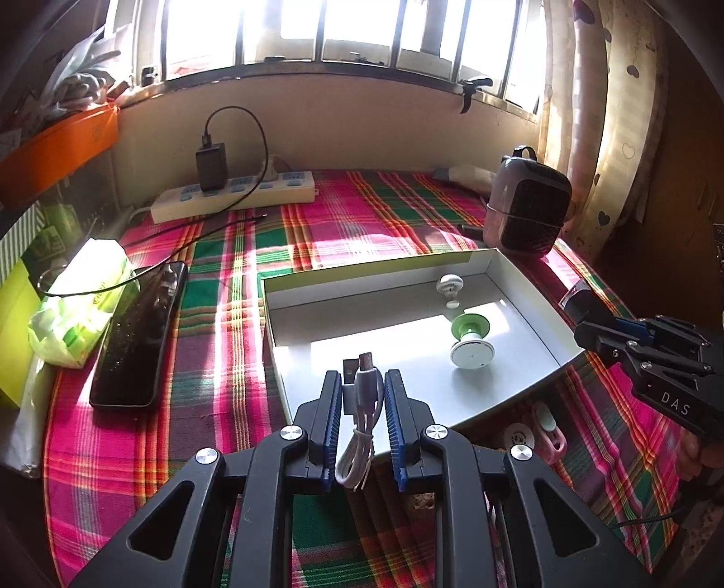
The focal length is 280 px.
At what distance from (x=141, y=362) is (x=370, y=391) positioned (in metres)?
0.184

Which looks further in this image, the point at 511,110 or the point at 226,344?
the point at 511,110

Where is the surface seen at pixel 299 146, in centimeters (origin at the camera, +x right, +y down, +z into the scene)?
(-11.4, -29.5, 44.2)

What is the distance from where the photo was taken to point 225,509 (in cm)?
5.4

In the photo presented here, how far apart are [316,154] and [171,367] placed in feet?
1.455

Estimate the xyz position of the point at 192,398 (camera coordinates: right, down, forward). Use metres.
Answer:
(-0.121, 0.065, 0.165)

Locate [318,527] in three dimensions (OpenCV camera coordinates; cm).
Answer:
(-2.4, 12.6, 12.1)

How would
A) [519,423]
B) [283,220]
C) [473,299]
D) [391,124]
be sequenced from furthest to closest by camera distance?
[391,124] > [283,220] > [473,299] > [519,423]

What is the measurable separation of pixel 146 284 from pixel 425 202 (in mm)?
415

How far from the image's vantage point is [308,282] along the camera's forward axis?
223 mm

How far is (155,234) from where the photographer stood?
0.988ft

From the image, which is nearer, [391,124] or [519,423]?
[519,423]

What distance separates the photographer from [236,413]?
0.162 m

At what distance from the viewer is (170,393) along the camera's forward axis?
16.4 cm

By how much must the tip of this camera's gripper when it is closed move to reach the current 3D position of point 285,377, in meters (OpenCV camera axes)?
(-0.053, 0.015, 0.055)

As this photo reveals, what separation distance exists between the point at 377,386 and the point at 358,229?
0.257 m

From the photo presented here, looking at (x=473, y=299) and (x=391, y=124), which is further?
(x=391, y=124)

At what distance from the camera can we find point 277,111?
382mm

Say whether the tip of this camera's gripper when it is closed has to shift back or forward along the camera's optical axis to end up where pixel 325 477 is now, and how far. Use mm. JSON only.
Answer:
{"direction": "back", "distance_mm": 65}

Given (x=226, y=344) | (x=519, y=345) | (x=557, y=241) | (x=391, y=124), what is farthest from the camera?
(x=391, y=124)

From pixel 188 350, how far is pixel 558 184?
1.422 ft

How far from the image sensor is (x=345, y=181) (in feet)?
1.504

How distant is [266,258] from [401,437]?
0.248 meters

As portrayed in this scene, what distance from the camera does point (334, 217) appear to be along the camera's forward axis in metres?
0.355

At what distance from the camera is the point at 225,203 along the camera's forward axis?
343 millimetres

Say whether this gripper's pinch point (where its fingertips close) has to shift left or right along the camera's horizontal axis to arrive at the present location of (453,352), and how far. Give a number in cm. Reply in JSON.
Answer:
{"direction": "right", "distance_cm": 6.7}

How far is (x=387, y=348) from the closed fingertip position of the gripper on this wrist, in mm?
86
